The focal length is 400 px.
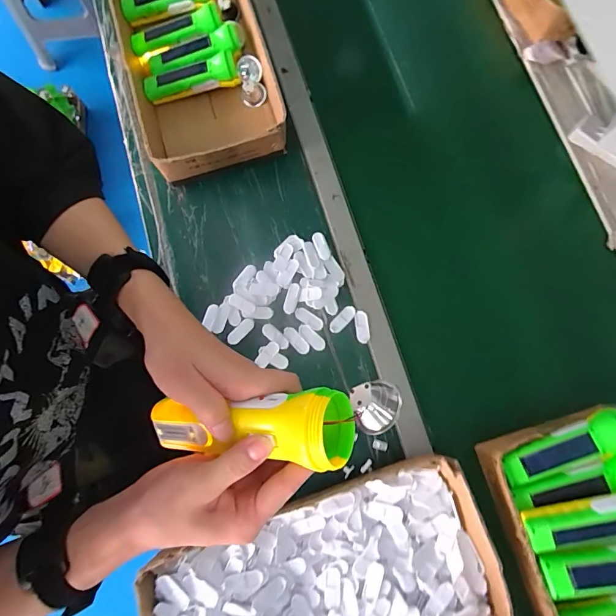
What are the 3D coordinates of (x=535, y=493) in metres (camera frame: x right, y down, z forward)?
(0.293, 0.240, 0.512)

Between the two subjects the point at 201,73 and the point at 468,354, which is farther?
the point at 468,354

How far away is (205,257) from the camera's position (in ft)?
2.18

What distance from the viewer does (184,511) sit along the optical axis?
25.5 cm

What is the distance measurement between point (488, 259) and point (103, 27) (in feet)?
2.93

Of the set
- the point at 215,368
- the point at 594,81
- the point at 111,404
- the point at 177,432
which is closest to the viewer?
the point at 215,368

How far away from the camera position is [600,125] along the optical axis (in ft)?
2.19

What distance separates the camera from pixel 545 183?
77.8 centimetres

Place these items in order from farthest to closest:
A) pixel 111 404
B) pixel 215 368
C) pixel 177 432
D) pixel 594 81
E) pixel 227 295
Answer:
pixel 594 81
pixel 227 295
pixel 111 404
pixel 177 432
pixel 215 368

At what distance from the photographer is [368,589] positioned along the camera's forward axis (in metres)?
0.51

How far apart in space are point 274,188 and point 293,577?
585 mm

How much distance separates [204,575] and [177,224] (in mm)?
522

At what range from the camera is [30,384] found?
0.33 m

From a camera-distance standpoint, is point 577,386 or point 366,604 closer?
point 366,604

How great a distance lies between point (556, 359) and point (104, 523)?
0.81 meters

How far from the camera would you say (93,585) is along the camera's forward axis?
0.27 meters

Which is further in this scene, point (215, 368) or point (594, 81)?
point (594, 81)

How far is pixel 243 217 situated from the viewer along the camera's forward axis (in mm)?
677

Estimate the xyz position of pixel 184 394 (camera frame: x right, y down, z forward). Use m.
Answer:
(-0.084, 0.059, 0.270)

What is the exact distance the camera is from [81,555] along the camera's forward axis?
0.26 m

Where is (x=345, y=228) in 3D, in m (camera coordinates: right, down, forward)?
(0.062, -0.134, 0.665)

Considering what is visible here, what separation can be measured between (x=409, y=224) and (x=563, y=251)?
310mm

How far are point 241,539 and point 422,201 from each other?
0.81m
